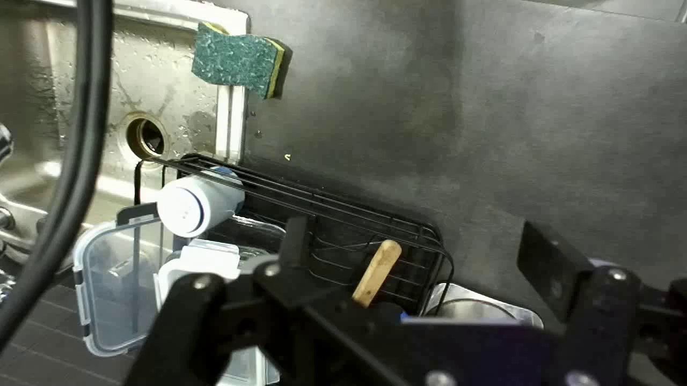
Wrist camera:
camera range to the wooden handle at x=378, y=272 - 50.4cm
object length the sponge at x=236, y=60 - 12.0cm
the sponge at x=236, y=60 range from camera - 50.4cm
